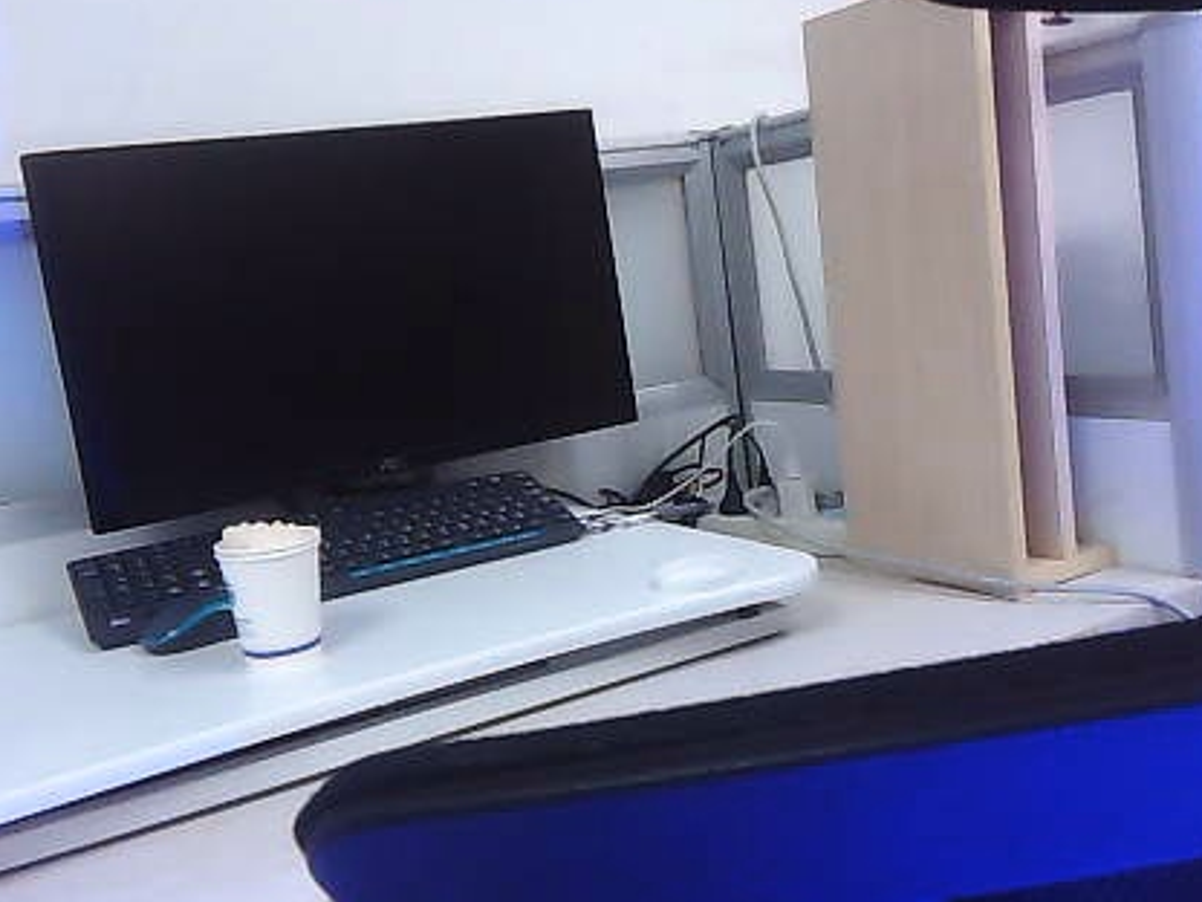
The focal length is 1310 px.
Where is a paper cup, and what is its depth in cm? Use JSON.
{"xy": [267, 556], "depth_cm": 90.2}
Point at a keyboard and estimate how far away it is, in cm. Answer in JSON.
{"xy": [382, 536], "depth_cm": 114.3}
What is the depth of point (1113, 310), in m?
1.060
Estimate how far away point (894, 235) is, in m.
1.111
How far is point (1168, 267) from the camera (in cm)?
100.3
